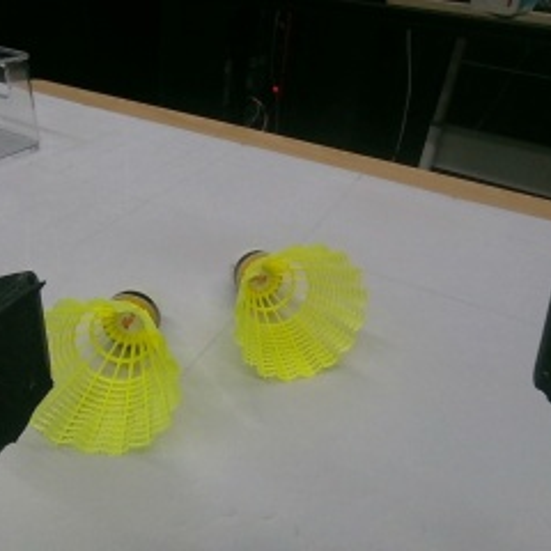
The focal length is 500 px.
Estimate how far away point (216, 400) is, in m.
0.218
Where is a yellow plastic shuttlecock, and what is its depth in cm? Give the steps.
Location: (301, 297)
Endpoints: (300, 246), (300, 377)
Span in pixels = 377 - 246 = 131 px
Real span: about 6.1 cm
Depth = focal length * real span / span in pixels = 500 * 6.1 / 131 = 23.3 cm
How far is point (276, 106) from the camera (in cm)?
171.8
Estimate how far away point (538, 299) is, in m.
0.301
